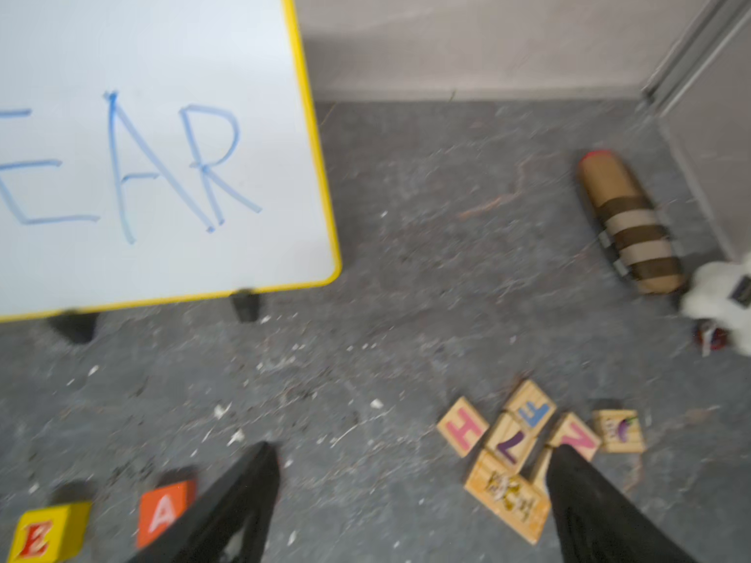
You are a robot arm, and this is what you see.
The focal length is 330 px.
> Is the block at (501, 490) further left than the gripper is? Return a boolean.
false
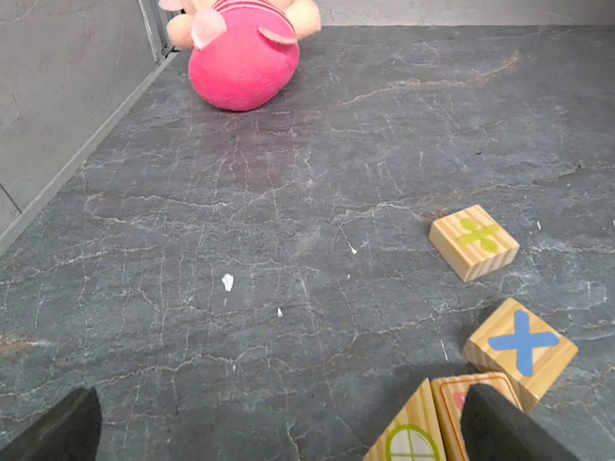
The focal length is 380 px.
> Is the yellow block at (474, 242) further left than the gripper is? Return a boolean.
false
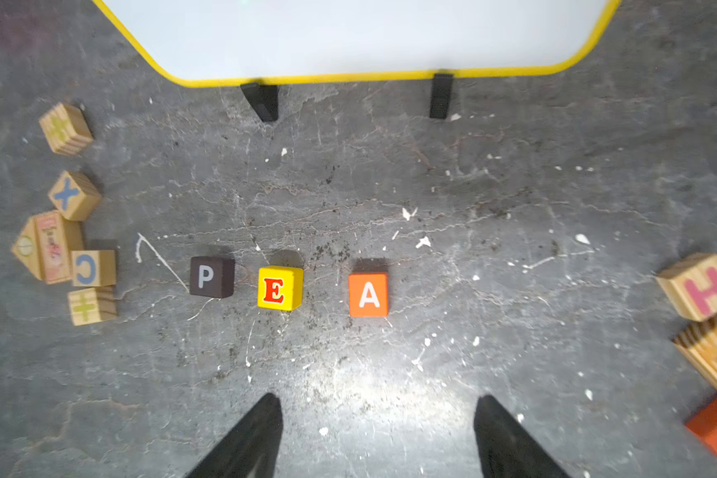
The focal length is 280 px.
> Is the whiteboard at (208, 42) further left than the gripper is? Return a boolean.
true
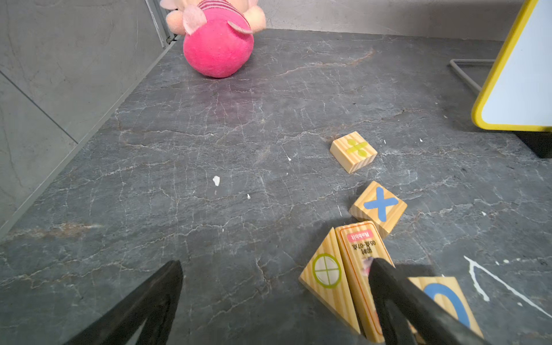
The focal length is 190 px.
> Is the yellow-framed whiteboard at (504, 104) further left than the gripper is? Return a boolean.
false
